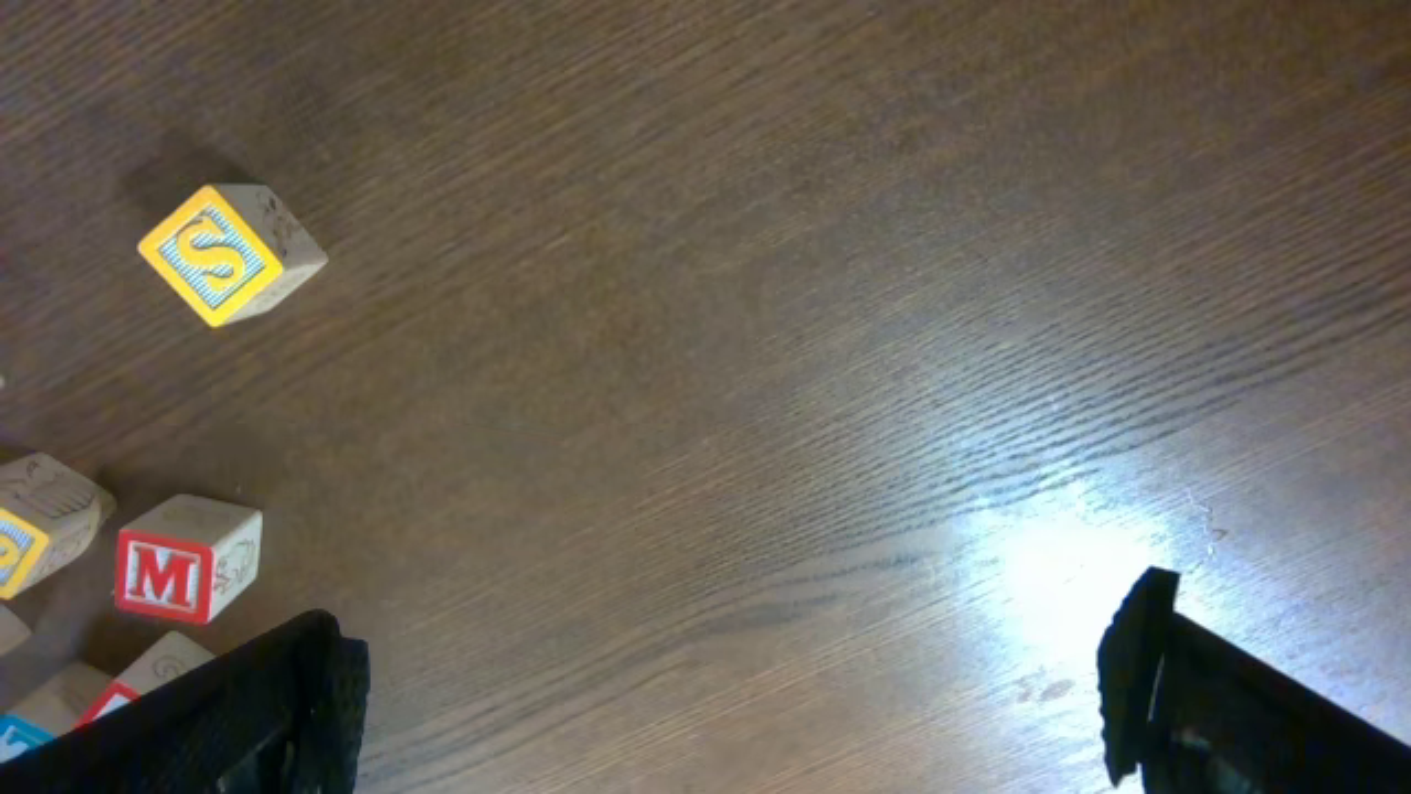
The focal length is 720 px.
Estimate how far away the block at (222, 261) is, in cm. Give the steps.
Physical size ≈ 4.1 cm
Edges: (182, 297), (286, 205)
Size in pixels = √((286 - 182)² + (297 - 205)²) = 139 px
Distance = focal length × physical size / size in pixels = 720 × 4.1 / 139 = 21.2 cm
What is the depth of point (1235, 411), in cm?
26.8
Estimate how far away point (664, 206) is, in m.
0.24
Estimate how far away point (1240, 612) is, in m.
0.29
